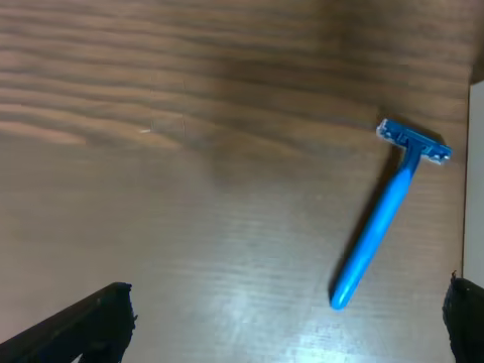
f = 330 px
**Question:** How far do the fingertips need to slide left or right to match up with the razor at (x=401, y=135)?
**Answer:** 6.9 cm to the right

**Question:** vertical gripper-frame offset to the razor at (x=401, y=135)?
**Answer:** 1.4 cm up

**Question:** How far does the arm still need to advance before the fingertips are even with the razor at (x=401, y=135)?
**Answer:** Approximately 10.8 cm

